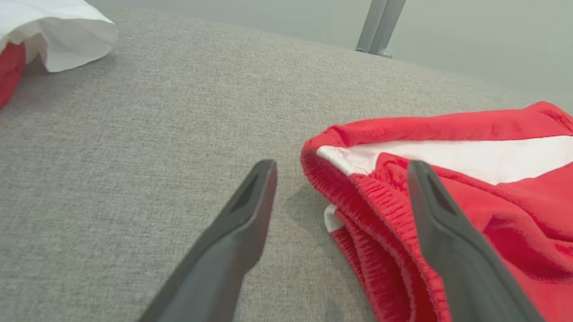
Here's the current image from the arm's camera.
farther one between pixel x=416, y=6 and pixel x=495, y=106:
Pixel x=416, y=6.
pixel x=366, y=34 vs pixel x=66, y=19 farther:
Pixel x=366, y=34.
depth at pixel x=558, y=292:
15.7 cm.
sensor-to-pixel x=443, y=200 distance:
8.5 cm.
